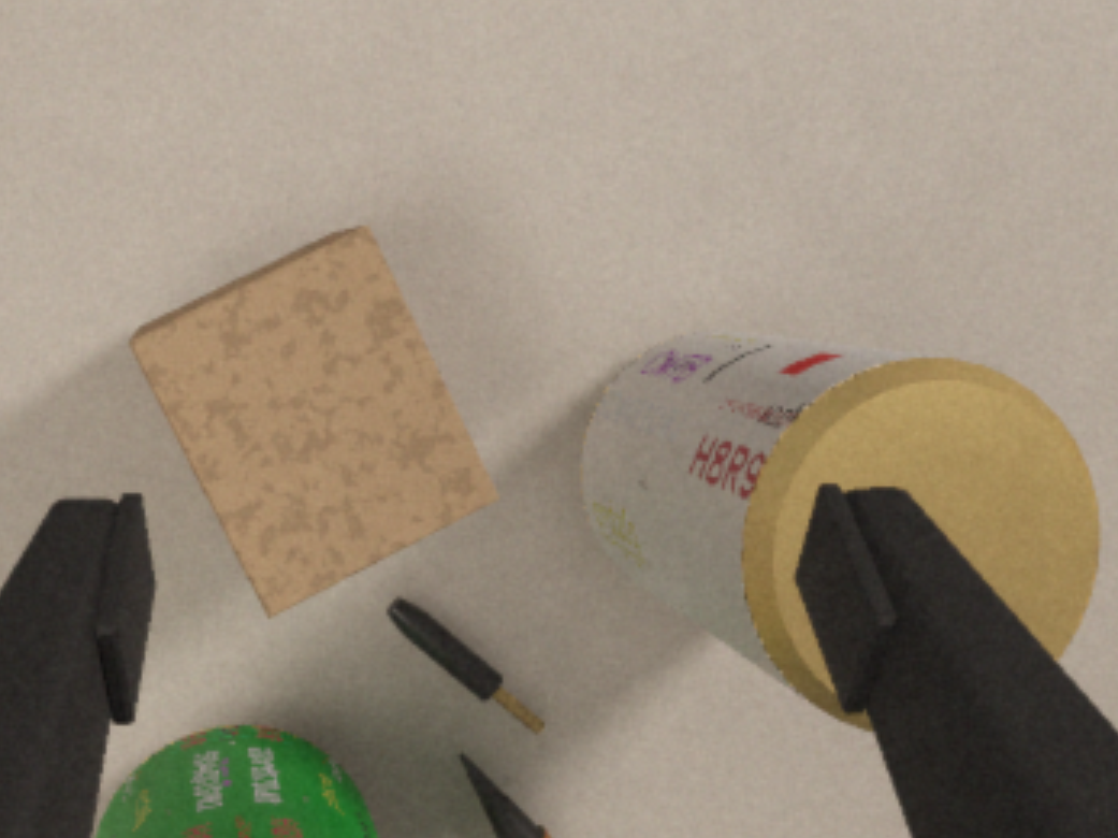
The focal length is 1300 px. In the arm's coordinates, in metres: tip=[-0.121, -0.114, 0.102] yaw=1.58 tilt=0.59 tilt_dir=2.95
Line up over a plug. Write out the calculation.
Plug: at (455, 659)
Spot straight below the gripper: (309, 381)
Gap right in the picture: about 0.043 m
Gap up in the picture: about -0.079 m
Picture right, in the arm's axes = (cos(yaw), sin(yaw)) = (cos(1.58), sin(1.58)) = (-0.009, 1.000)
Picture up, in the arm's axes = (-sin(yaw), cos(yaw)) = (-1.000, -0.009)
Move = gap right * picture right + gap up * picture up = 0.043 * (-0.009, 1.000) + (-0.079) * (-1.000, -0.009) = (0.079, 0.044) m
New position = tip + move = (-0.121, -0.114) + (0.079, 0.044) = (-0.042, -0.070) m
Distance to move = sqrt(0.079^2 + 0.044^2) = 0.090 m
Lined up before moving (within 0.02 m)? 0.090 >= 0.02, so no
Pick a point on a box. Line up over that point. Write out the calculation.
Box: at (314, 417)
Spot straight below the gripper: (309, 381)
Gap right in the picture: about 0.001 m
Gap up in the picture: about -0.008 m
Picture right, in the arm's axes = (cos(yaw), sin(yaw)) = (cos(1.58), sin(1.58)) = (-0.009, 1.000)
Picture up, in the arm's axes = (-sin(yaw), cos(yaw)) = (-1.000, -0.009)
Move = gap right * picture right + gap up * picture up = 0.001 * (-0.009, 1.000) + (-0.008) * (-1.000, -0.009) = (0.008, 0.001) m
New position = tip + move = (-0.121, -0.114) + (0.008, 0.001) = (-0.113, -0.113) m
Distance to move = sqrt(0.008^2 + 0.001^2) = 0.008 m
Lined up before moving (within 0.02 m)? 0.008 < 0.02, so yes
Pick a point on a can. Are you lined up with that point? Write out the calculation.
Can: at (794, 417)
Spot straight below the gripper: (309, 381)
Gap right in the picture: about 0.089 m
Gap up in the picture: about -0.006 m
Picture right, in the arm's axes = (cos(yaw), sin(yaw)) = (cos(1.58), sin(1.58)) = (-0.009, 1.000)
Picture up, in the arm's axes = (-sin(yaw), cos(yaw)) = (-1.000, -0.009)
Move = gap right * picture right + gap up * picture up = 0.089 * (-0.009, 1.000) + (-0.006) * (-1.000, -0.009) = (0.005, 0.089) m
New position = tip + move = (-0.121, -0.114) + (0.005, 0.089) = (-0.116, -0.025) m
Distance to move = sqrt(0.005^2 + 0.089^2) = 0.089 m
Lined up (within 0.02 m)? 0.089 >= 0.02, so no
